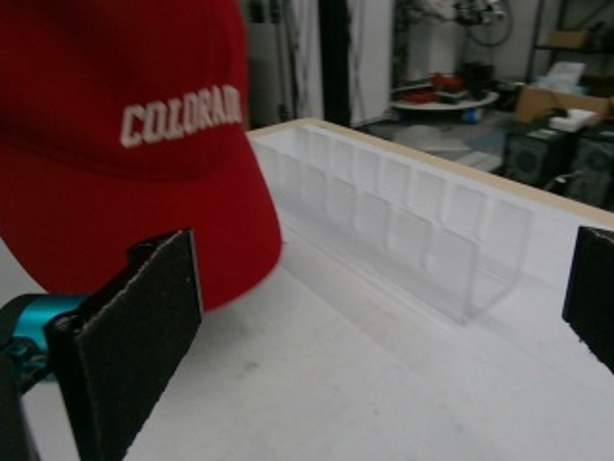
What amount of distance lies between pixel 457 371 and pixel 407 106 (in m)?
2.865

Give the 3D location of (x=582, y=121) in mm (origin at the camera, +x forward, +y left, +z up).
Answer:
(1495, -1040, 410)

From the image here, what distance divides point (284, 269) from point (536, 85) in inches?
105.63

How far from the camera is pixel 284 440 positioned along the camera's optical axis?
0.722 feet

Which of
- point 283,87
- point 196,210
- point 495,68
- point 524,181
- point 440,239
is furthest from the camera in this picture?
point 495,68

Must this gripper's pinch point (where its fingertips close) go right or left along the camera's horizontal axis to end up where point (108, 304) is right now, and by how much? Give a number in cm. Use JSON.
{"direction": "left", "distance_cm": 4.7}

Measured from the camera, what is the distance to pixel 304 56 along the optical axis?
169.4cm

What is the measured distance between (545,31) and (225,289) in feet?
11.493

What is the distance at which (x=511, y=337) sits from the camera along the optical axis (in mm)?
267

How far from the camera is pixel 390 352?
265 mm

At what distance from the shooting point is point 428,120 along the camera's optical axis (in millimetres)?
2983

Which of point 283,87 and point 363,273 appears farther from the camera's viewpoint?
point 283,87

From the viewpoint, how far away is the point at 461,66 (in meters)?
3.262

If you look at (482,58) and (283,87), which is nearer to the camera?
(283,87)

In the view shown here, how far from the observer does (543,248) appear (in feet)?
1.144

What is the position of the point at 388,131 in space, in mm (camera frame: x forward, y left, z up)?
(2796, -555, 670)

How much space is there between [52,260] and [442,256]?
21.8cm

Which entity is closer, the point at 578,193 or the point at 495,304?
the point at 495,304

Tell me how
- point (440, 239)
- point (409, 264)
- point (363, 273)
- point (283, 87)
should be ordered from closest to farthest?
point (440, 239) → point (409, 264) → point (363, 273) → point (283, 87)

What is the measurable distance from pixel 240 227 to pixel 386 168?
19.5 cm

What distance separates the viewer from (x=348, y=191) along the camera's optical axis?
0.336 meters

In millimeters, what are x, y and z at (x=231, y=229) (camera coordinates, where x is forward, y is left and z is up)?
(227, 40, 0)

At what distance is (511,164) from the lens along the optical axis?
1.550 m

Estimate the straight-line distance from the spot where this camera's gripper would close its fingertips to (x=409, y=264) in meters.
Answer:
0.200

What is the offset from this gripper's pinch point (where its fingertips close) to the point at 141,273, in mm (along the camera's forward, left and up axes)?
(-37, 46, -1)

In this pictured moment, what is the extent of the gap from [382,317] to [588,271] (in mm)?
212

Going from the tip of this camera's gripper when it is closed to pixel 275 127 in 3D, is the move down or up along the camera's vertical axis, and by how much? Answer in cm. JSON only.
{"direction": "up", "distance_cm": 19.5}
